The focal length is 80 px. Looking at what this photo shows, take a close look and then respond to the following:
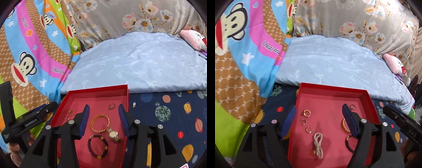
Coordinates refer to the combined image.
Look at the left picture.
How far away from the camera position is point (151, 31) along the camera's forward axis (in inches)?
24.60

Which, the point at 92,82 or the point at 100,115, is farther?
the point at 92,82

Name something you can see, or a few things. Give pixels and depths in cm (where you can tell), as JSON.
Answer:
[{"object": "gold watch", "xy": [113, 135], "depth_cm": 16.9}, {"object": "dark bead bracelet", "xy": [97, 146]}, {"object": "thin silver ring", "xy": [111, 106]}, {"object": "flowered grey cover", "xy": [129, 16]}, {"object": "navy bedspread", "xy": [161, 103], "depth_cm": 19.3}, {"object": "gold bangle", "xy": [100, 123]}]

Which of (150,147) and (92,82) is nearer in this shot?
(150,147)

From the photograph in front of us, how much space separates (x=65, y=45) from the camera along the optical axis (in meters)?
0.570

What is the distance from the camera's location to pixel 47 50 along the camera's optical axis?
1.512ft

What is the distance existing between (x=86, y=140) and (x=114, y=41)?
881mm

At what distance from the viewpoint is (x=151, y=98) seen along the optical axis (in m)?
0.220

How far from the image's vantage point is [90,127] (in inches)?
8.56

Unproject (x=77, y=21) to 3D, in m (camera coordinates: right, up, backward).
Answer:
(-0.338, 0.814, -0.707)

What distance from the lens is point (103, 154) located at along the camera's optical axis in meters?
0.144

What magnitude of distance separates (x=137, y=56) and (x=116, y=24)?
62.6cm

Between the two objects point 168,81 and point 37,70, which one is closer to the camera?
point 168,81

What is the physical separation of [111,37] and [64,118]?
97.0 centimetres

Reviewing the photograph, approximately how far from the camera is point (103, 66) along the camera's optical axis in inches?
16.26

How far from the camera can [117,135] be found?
175 millimetres

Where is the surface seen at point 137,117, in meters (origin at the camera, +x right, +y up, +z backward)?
(0.092, -0.083, -0.195)

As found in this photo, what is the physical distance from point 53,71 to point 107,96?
1.379 ft
